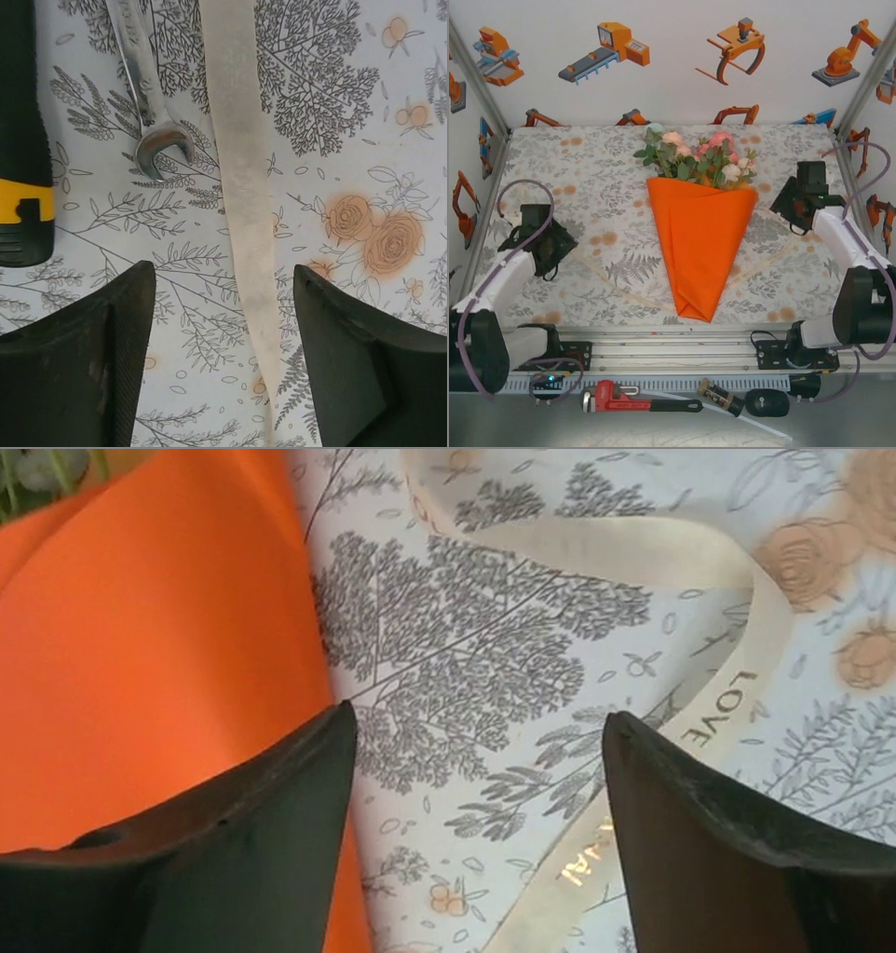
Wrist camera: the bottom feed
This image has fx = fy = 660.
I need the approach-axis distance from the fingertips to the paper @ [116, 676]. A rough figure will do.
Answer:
around 6 centimeters
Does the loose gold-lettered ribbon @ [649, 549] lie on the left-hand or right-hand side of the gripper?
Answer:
right
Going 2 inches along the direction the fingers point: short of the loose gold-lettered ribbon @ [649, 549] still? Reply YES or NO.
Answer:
YES
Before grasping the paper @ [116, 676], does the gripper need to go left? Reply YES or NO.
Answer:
YES
